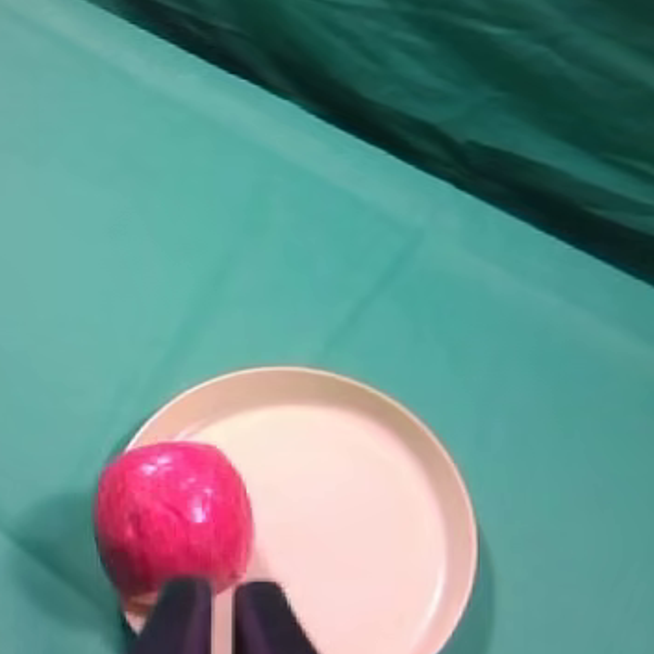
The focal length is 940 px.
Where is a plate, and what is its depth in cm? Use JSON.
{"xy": [365, 517], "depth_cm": 48.0}
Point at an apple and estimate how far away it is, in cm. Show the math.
Location: (173, 517)
Endpoints: (97, 531), (251, 507)
Size in the image = sqrt((251 - 97)**2 + (531 - 507)**2) = 156 px
True size ~ 7.1 cm
Depth = focal length * true size / size in the image = 940 * 7.1 / 156 = 42.8 cm
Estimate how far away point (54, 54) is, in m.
0.674
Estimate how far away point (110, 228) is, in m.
0.587
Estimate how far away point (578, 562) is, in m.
0.473
